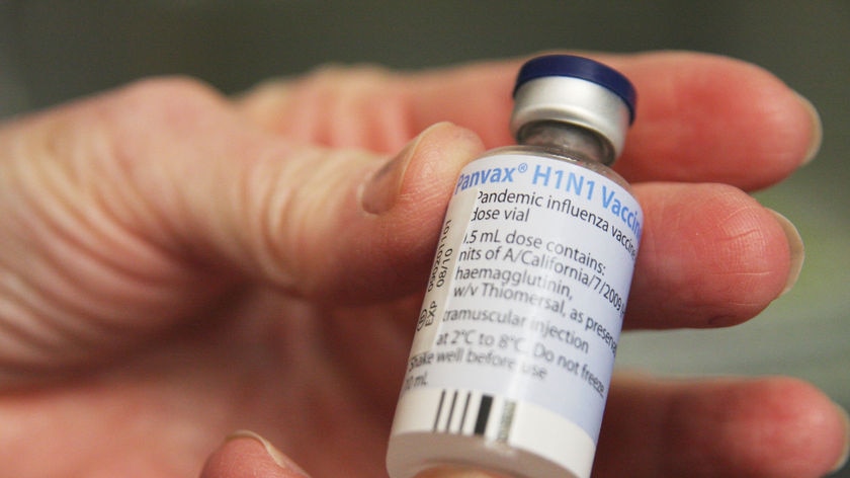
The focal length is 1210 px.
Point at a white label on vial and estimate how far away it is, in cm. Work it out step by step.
Pixel: (529, 286)
Edges: (503, 397), (558, 160)
Size in pixels = √((558 - 503)² + (397 - 160)²) = 243 px
Actual size ≈ 3.9 cm
Depth = focal length · actual size / size in pixels = 1210 · 3.9 / 243 = 19.4 cm
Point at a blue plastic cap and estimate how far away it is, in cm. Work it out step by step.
Pixel: (581, 73)
Edges: (525, 63), (636, 92)
Size in pixels = √((636 - 525)² + (92 - 63)²) = 115 px
Actual size ≈ 2.0 cm
Depth = focal length · actual size / size in pixels = 1210 · 2.0 / 115 = 21.0 cm
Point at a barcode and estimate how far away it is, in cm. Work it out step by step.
Pixel: (474, 414)
Edges: (435, 410), (513, 418)
Size in pixels = √((513 - 435)² + (418 - 410)²) = 78 px
Actual size ≈ 1.2 cm
Depth = focal length · actual size / size in pixels = 1210 · 1.2 / 78 = 18.6 cm
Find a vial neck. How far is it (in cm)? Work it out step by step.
Pixel: (567, 141)
Edges: (519, 130), (613, 152)
Size in pixels = √((613 - 519)² + (152 - 130)²) = 97 px
Actual size ≈ 1.7 cm
Depth = focal length · actual size / size in pixels = 1210 · 1.7 / 97 = 21.2 cm
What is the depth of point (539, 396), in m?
0.186
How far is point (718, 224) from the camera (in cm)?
21.3
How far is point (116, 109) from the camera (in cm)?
26.9
